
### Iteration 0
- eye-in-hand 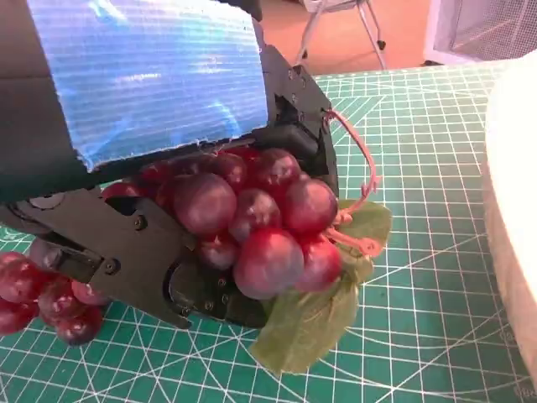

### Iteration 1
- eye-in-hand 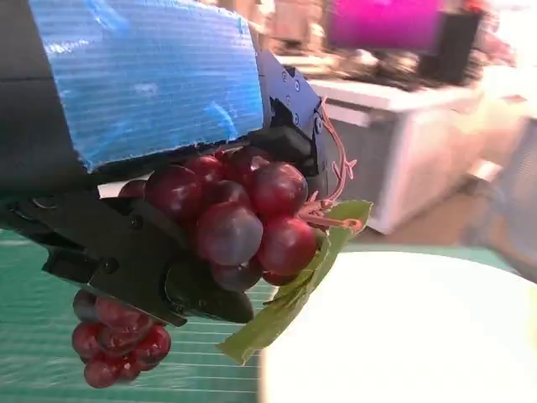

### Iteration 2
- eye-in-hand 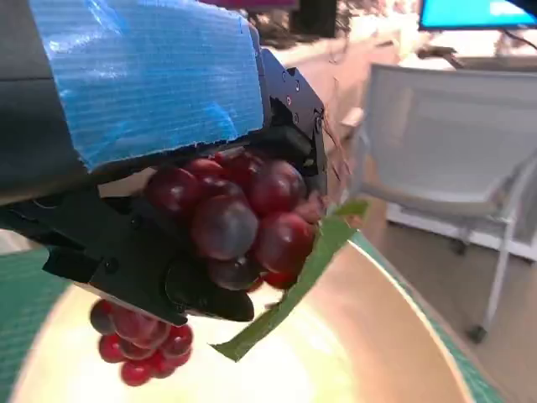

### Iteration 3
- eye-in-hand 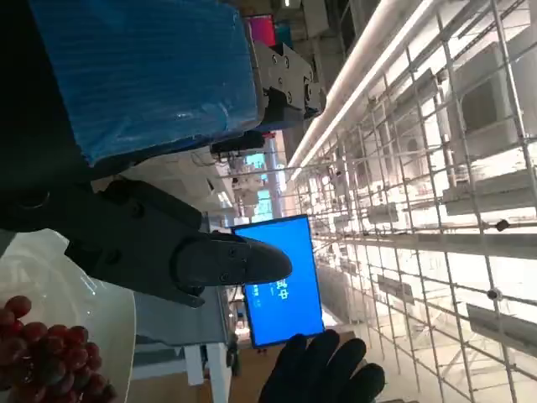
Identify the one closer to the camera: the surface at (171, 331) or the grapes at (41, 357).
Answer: The grapes at (41, 357)
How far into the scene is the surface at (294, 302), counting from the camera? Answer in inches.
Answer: 55.6 inches
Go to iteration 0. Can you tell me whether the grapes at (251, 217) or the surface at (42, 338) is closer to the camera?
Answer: The grapes at (251, 217)
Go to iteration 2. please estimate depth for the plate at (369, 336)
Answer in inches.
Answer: 9.8 inches
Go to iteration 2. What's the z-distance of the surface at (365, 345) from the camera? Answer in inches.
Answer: 9.8 inches
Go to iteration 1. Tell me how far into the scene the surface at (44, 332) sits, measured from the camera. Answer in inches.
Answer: 10.4 inches
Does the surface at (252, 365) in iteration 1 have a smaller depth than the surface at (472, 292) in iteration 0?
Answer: No
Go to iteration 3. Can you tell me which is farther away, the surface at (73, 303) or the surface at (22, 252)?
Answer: The surface at (73, 303)
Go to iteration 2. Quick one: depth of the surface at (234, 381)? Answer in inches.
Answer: 9.2 inches
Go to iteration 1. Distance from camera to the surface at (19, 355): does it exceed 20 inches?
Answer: No
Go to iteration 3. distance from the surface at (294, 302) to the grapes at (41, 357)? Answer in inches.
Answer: 48.8 inches
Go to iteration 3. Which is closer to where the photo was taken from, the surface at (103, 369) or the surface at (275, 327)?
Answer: The surface at (103, 369)
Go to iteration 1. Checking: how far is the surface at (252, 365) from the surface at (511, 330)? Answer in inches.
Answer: 8.4 inches
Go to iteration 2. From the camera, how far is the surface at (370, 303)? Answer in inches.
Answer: 10.1 inches
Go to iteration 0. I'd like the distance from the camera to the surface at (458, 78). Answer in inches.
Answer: 9.7 inches
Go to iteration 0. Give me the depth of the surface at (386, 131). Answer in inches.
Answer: 8.4 inches
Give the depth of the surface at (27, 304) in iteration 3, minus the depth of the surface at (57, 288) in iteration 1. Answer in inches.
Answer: -1.6 inches
